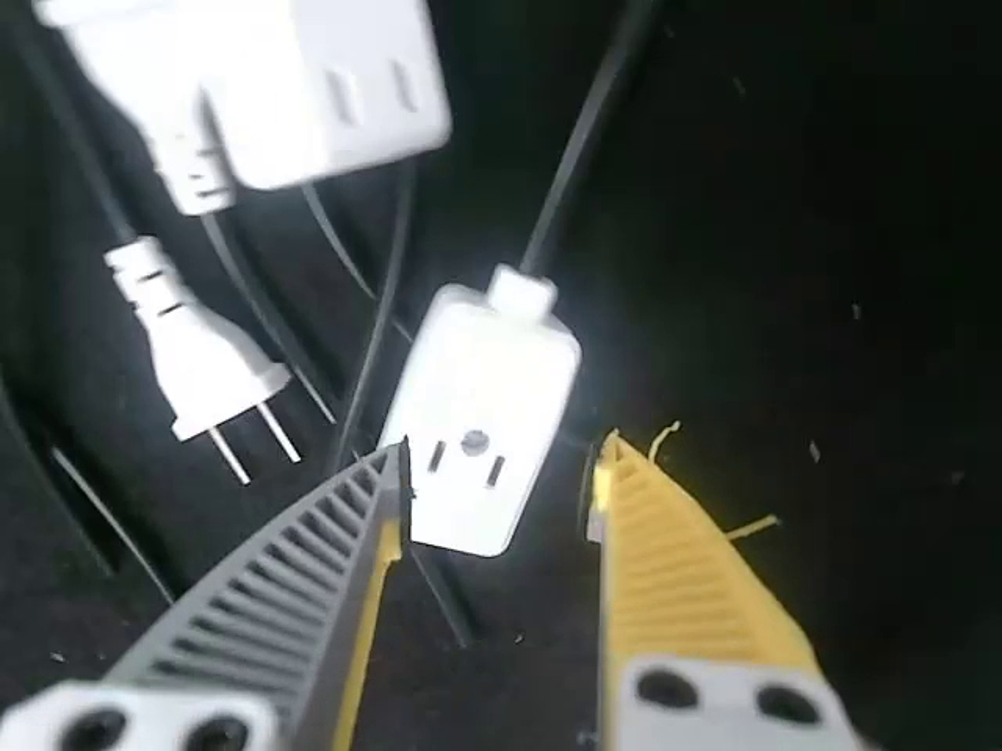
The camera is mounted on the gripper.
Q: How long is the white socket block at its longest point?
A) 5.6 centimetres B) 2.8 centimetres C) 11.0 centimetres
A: A)
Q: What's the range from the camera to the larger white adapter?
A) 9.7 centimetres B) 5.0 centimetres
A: A)
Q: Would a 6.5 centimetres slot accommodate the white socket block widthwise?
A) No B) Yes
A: B)
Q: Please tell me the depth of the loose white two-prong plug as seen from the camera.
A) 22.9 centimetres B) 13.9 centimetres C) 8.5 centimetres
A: B)
